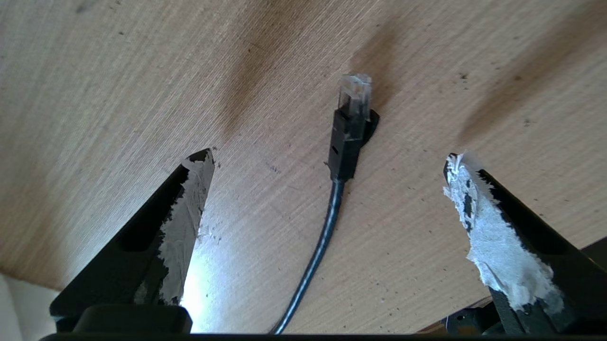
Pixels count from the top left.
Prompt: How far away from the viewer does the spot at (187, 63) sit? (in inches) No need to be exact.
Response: It's about 5 inches away.

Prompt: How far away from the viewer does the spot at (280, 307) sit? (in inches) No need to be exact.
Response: It's about 8 inches away.

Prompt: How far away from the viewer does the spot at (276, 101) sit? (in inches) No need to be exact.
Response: It's about 5 inches away.

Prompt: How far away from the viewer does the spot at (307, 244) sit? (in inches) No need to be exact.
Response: It's about 7 inches away.

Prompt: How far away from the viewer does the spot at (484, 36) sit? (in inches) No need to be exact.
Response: It's about 4 inches away.

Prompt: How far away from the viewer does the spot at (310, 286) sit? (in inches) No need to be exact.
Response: It's about 7 inches away.

